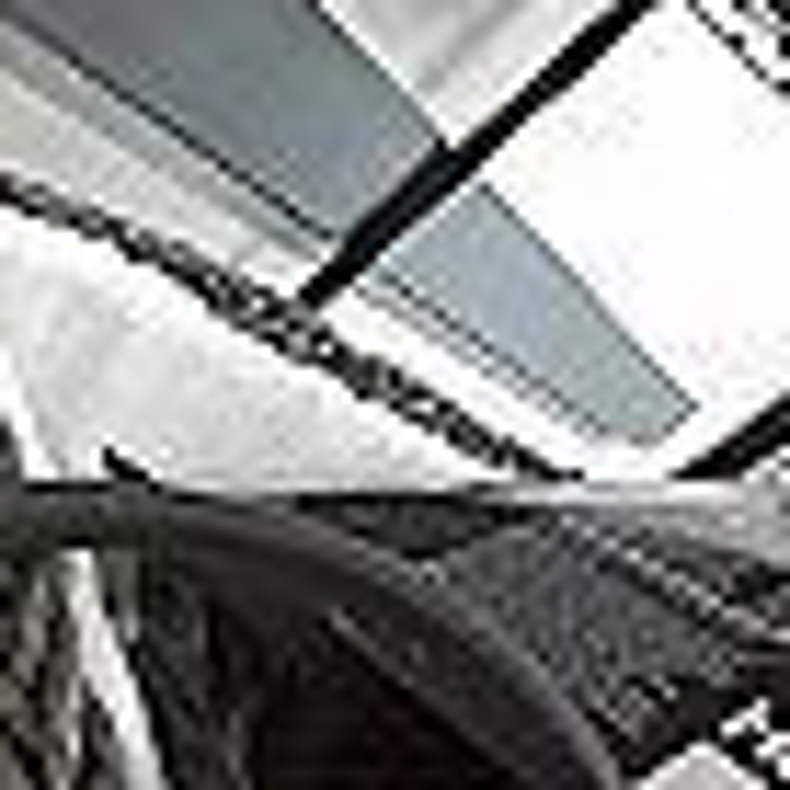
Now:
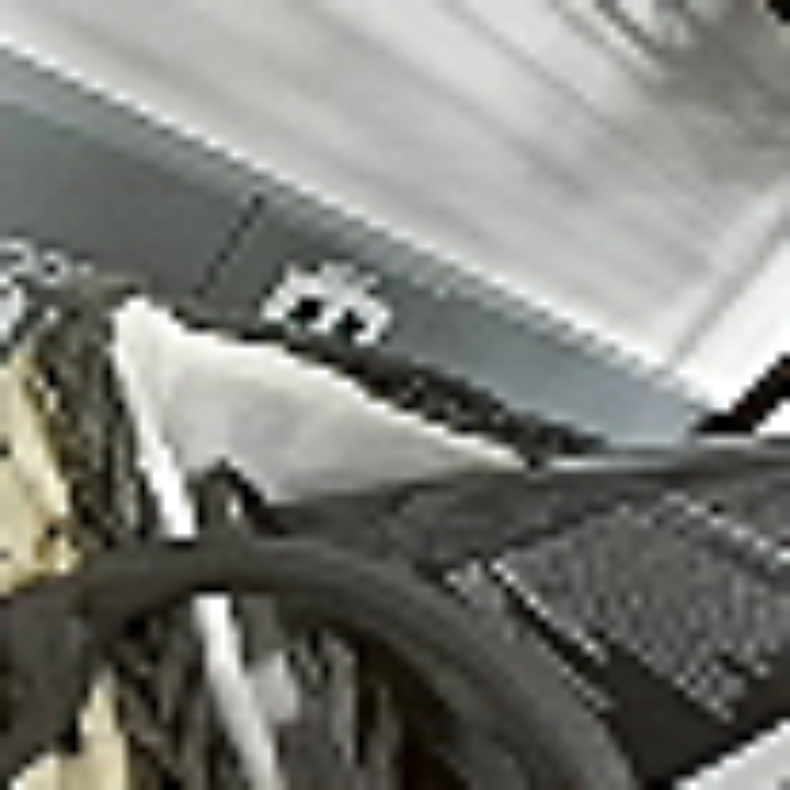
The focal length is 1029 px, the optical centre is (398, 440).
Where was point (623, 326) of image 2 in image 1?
[378, 34]
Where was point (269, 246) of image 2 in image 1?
out of view
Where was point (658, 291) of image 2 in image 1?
[411, 6]
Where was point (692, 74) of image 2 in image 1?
out of view
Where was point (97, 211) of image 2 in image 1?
out of view
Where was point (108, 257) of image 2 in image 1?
out of view
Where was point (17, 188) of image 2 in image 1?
out of view
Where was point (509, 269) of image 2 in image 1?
out of view
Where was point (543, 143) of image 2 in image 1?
out of view
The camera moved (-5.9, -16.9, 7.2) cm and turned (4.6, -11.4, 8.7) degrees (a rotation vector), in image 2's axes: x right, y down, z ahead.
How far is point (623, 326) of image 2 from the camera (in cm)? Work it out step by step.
In image 1: (378, 34)
Lens distortion: small
Corrected for the turn = (378, 34) rotated by (-4.6, 11.4, -8.7) degrees = (527, 115)
Shift in y = 115 - 326 = -211 px
Pixels from centre = 115 - 440 = -325 px
Depth = (focal length * move down - pixels from centre * move ahead) / shift = (1029 * (-16.9) - (-325) * 7.2) / (-211) = (-17390.1 - (-2340)) / (-211) = -15050.1 / (-211) = 71.3 cm
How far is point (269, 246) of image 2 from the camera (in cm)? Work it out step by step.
In image 1: out of view, so can't triangulate
Estimated depth ≈ 45.0 cm
